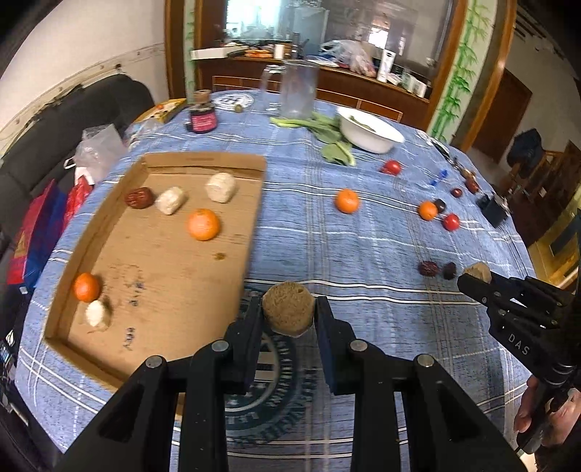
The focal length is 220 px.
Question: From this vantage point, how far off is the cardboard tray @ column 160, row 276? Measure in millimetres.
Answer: Estimated at 202 millimetres.

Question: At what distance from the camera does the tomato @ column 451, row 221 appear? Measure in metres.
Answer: The tomato @ column 451, row 221 sits about 0.29 metres away.

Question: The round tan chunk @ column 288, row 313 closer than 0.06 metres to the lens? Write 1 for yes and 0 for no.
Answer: 0

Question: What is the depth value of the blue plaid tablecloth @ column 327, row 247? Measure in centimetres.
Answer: I'd estimate 25 centimetres.

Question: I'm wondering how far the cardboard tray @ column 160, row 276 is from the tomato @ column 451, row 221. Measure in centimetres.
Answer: Approximately 41 centimetres.

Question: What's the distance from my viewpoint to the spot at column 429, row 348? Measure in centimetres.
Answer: The depth is 19 centimetres.

